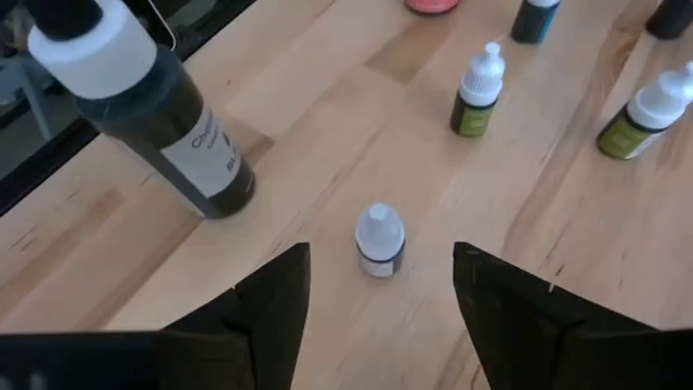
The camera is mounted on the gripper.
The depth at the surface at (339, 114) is 19.3 centimetres.
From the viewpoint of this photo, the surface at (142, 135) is 11.0 centimetres away.
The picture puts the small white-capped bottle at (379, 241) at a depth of 11.9 centimetres.
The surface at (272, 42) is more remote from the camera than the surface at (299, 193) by 5.1 centimetres.
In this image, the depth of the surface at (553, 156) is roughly 16.9 centimetres.
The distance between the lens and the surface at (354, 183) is 17.2 centimetres.
